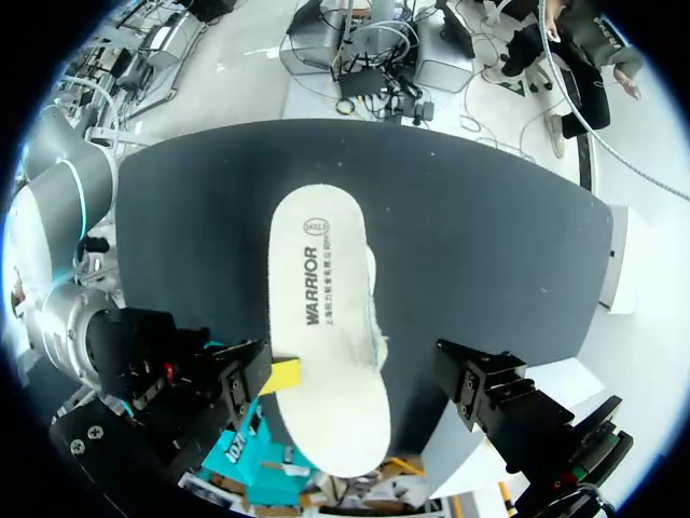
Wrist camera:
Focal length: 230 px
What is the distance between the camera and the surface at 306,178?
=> 11.1 in
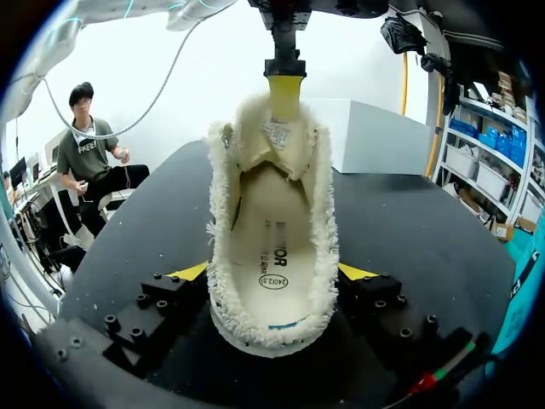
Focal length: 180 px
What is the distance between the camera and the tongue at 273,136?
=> 5.4 in
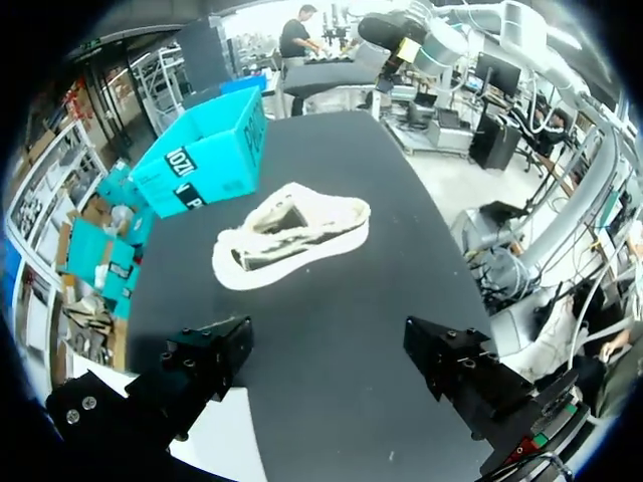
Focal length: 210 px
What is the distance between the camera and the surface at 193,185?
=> 14.8 in
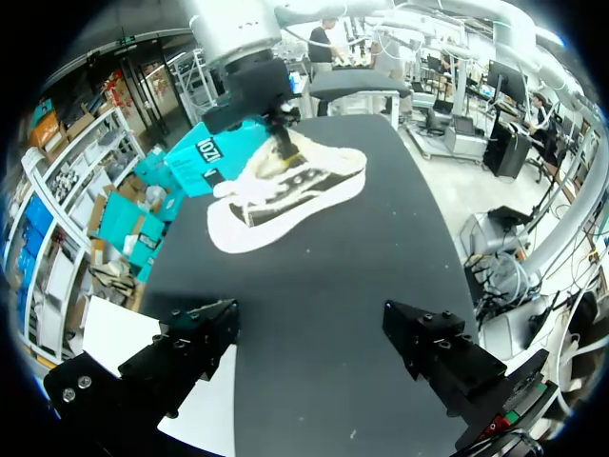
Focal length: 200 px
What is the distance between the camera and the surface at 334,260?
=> 13.2 in
